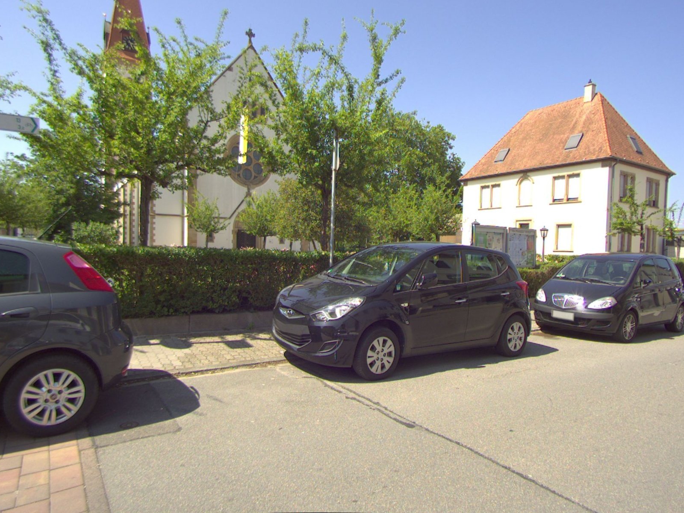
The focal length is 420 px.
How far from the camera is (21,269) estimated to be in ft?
9.88

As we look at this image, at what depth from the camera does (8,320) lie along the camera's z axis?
287cm

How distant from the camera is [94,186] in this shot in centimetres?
3471

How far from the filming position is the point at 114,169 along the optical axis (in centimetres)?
684

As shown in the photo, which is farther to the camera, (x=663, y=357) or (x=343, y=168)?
(x=343, y=168)

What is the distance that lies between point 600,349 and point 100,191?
3875cm

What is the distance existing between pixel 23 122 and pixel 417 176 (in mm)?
55509

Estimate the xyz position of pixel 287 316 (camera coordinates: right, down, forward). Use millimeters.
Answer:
(-679, 719, 5192)

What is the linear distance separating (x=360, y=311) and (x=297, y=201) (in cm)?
1356

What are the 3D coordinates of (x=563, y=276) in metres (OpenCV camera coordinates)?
(4.51, 0.40, 8.82)

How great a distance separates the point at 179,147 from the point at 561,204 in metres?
31.4

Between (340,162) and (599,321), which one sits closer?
(599,321)

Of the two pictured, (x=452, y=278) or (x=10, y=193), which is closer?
(x=452, y=278)

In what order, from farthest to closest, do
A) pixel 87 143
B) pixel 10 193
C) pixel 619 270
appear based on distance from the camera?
pixel 10 193, pixel 619 270, pixel 87 143

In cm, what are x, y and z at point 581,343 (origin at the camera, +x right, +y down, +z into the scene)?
(405, 142, 734)

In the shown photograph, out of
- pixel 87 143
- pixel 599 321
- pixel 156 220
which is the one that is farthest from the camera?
pixel 156 220

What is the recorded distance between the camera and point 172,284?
6.47 m

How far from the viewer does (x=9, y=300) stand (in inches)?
115

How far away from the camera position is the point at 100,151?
7.19m

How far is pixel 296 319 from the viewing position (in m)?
4.90

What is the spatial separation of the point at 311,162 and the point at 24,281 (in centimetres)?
564

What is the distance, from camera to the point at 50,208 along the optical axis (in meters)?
33.8

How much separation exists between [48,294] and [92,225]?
32269 millimetres
